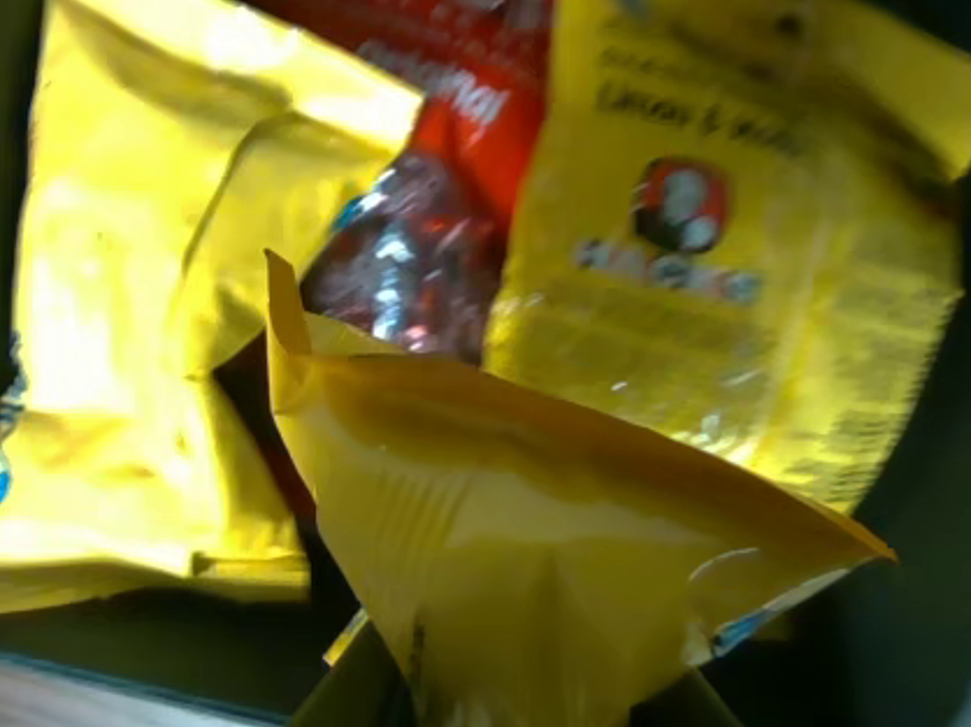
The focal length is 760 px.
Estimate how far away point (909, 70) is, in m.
0.16
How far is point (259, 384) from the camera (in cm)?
13.6
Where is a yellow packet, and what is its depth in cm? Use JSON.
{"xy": [730, 293], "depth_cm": 14.0}
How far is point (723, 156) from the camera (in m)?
0.14
